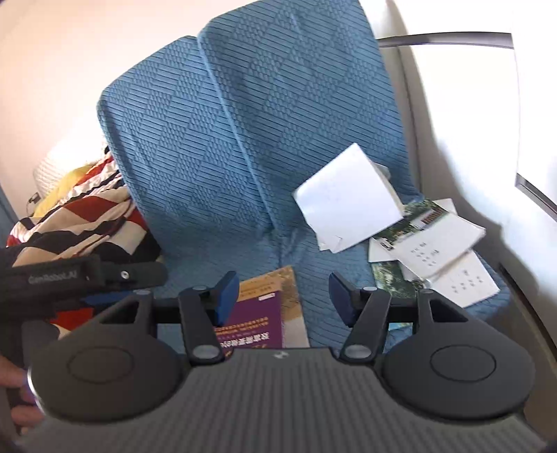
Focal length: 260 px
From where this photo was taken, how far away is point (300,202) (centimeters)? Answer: 59.0 cm
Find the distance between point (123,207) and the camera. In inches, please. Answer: 27.7 in
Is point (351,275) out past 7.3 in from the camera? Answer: yes
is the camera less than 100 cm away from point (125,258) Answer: yes
